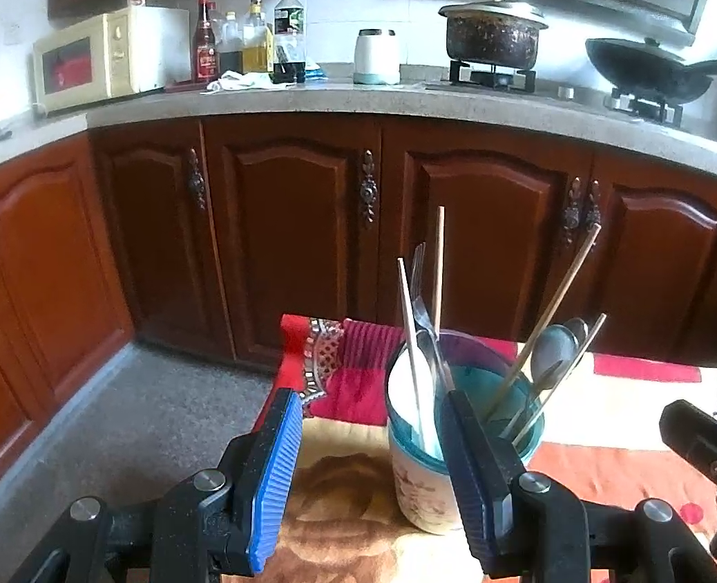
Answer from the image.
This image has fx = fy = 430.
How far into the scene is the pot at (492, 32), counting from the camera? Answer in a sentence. The camera sees the pot at (492, 32) at a depth of 74.7 centimetres.
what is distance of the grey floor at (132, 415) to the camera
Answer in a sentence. Measured from the camera, the grey floor at (132, 415) is 106.1 centimetres away.
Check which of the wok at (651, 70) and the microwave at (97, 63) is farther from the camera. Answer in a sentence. Out of the wok at (651, 70) and the microwave at (97, 63), the one further from the camera is the microwave.
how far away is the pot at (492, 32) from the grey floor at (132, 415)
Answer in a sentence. Between the grey floor at (132, 415) and the pot at (492, 32), the distance is 132.5 centimetres.
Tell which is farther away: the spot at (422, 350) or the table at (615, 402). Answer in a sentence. Of the pair the spot at (422, 350) and the table at (615, 402), the one farther out is the table at (615, 402).
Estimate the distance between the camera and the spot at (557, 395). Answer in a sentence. The camera sees the spot at (557, 395) at a depth of 42.3 centimetres.
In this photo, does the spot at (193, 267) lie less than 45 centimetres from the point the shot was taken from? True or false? false
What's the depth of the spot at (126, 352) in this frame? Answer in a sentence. From the viewpoint of this photo, the spot at (126, 352) is 126.9 centimetres away.
